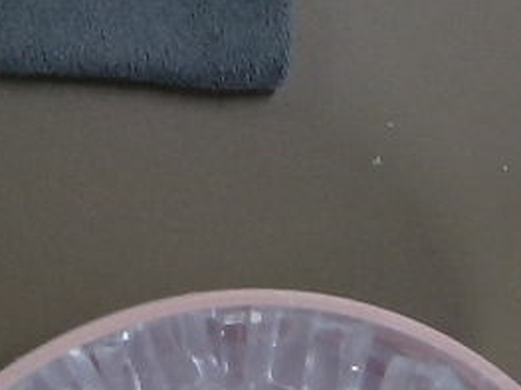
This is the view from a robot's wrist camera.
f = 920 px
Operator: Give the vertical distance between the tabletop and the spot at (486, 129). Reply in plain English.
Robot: Its height is 0 mm.
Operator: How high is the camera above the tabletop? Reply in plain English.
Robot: It's 302 mm up.
